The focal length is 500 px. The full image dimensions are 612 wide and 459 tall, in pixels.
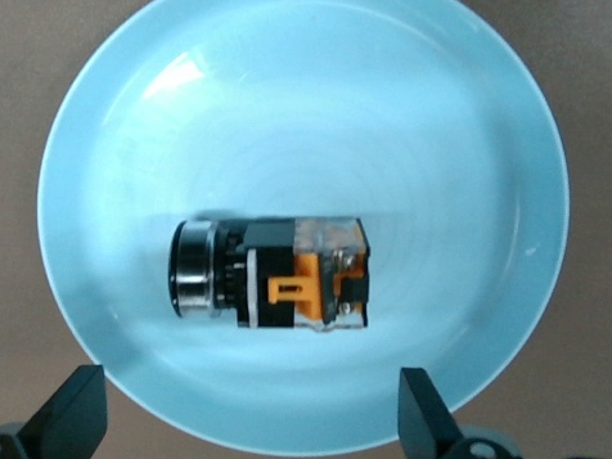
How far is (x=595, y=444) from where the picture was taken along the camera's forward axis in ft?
0.77

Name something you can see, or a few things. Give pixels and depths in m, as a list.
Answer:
- orange switch (269,273): 0.160 m

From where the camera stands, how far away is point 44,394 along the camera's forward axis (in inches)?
8.45

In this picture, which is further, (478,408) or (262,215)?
(478,408)

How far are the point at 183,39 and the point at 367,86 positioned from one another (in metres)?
0.06

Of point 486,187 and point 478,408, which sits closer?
point 486,187

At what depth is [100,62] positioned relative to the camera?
0.15 metres

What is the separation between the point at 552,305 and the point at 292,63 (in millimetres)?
143

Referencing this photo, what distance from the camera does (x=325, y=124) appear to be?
0.18 m

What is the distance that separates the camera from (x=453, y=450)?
112 millimetres

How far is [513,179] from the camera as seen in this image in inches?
7.17

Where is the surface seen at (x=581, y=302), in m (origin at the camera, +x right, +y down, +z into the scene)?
(0.112, 0.030, 0.209)

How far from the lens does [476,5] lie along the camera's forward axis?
16.8 cm

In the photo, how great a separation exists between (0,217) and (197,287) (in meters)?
0.09

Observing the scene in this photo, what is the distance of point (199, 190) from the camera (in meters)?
0.18

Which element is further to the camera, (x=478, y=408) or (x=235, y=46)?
(x=478, y=408)

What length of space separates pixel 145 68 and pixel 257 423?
146mm

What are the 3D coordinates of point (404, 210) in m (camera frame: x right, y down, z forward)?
(0.037, -0.007, 0.189)
